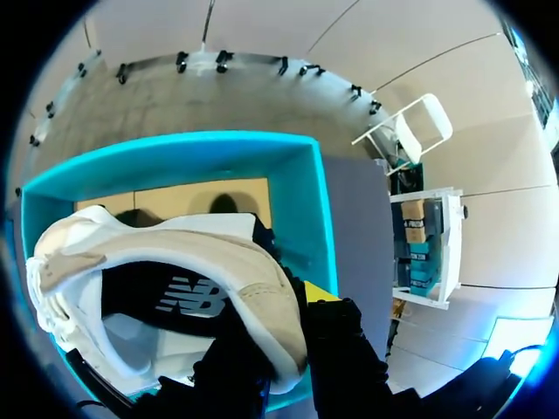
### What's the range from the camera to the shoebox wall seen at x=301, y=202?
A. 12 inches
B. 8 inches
B

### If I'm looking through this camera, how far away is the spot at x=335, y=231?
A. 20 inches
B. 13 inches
B

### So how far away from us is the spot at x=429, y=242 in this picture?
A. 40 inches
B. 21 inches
A

